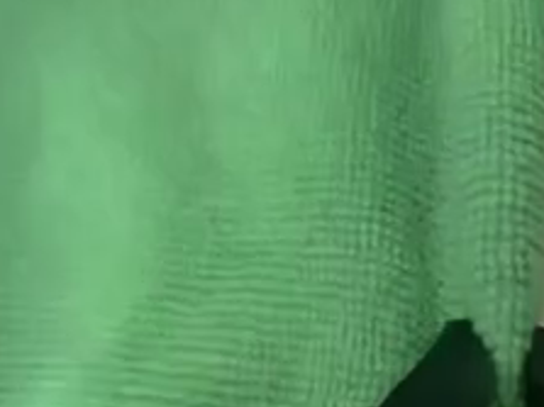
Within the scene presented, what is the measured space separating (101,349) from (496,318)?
0.240 ft

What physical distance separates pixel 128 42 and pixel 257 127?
3.3 cm

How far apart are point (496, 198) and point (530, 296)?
0.013 metres

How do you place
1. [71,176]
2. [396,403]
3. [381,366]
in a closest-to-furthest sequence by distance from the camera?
[396,403] < [381,366] < [71,176]

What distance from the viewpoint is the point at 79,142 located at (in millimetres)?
156

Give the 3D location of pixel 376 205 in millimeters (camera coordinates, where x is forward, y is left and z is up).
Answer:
(132, -18, 0)

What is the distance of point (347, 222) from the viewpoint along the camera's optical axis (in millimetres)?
134

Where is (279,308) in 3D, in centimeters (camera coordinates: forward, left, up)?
(13.5, -0.2, -1.8)

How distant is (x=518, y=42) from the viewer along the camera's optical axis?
106 millimetres

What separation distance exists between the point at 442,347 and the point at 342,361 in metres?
0.035

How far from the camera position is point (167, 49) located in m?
0.159

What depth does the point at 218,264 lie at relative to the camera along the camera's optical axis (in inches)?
5.59

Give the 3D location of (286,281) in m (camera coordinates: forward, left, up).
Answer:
(0.136, -0.003, -0.013)

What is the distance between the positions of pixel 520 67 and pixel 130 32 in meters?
0.084

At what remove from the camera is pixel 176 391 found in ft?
0.443

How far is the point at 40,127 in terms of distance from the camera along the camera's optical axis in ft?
0.519

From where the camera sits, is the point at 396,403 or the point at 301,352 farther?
the point at 301,352

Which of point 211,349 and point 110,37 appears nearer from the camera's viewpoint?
point 211,349

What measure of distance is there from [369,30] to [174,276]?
0.056m

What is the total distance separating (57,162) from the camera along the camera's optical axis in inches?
6.13

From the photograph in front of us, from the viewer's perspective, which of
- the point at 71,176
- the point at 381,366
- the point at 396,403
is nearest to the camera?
the point at 396,403

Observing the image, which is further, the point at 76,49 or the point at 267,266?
the point at 76,49

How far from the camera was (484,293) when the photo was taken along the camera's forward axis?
0.097m
